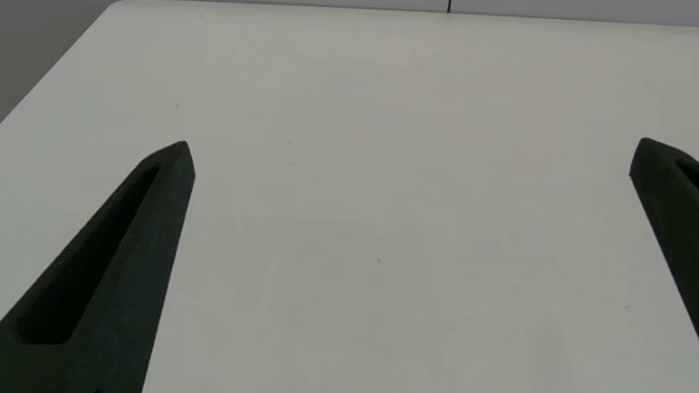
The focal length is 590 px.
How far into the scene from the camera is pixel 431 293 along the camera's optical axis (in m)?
0.372

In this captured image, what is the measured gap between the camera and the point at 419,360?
1.096 ft

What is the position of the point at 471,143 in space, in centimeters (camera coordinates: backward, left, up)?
(-49.8, -10.5, 4.6)

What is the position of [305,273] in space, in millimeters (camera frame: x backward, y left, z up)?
(-382, 28, -49)

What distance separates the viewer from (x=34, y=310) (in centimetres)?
8.1

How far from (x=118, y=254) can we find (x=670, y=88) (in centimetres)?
63.1

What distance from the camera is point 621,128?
526mm

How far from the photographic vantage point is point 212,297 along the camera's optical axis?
36.6 centimetres

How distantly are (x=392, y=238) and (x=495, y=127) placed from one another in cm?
17.6

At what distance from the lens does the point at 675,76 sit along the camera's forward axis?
60.5 centimetres

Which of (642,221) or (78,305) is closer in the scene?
(78,305)

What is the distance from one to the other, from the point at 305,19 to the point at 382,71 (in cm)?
14.9

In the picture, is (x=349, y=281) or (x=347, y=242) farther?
(x=347, y=242)

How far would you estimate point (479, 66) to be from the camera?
1.993 feet

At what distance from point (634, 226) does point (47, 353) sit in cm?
43.0

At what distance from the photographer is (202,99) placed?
0.543 meters

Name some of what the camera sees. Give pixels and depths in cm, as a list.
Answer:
- table [370, 301]: 36.6 cm

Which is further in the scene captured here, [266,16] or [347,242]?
[266,16]
